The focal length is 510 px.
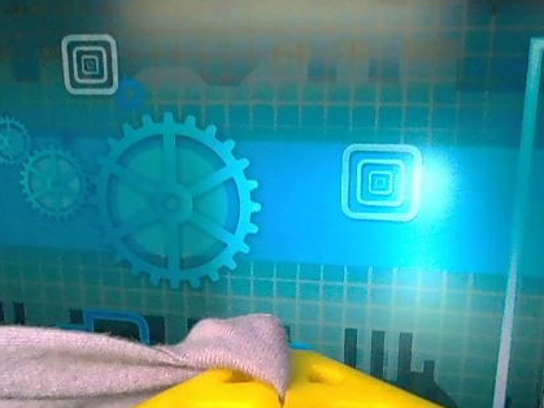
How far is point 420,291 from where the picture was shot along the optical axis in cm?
78.2

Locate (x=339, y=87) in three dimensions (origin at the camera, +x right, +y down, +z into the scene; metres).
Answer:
(0.098, -0.169, 0.732)

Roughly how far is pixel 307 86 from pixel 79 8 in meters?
0.369

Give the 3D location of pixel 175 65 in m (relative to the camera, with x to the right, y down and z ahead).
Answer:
(-0.146, -0.210, 0.765)

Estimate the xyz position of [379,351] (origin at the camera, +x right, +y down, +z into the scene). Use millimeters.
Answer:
(172, 234, 816)

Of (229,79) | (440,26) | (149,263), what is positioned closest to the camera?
(440,26)

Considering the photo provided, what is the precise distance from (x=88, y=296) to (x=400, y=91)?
24.20 inches

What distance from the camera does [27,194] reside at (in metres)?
0.856

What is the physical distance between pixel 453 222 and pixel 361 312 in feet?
0.656

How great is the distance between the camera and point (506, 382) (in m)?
0.790

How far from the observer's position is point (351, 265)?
0.792m

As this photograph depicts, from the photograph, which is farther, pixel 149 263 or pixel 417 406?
pixel 149 263

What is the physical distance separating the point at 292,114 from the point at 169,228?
0.272m

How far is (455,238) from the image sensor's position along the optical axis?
754mm

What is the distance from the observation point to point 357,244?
0.782m

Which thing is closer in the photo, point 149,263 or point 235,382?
point 235,382

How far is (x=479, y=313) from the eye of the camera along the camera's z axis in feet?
2.535

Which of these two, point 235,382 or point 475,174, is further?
point 475,174

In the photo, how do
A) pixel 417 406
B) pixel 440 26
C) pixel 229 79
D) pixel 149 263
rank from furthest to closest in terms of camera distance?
pixel 149 263 > pixel 229 79 > pixel 440 26 > pixel 417 406

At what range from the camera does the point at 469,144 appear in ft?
2.358

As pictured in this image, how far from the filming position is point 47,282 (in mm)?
888

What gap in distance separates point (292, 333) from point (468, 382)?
285 mm

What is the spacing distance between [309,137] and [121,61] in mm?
313
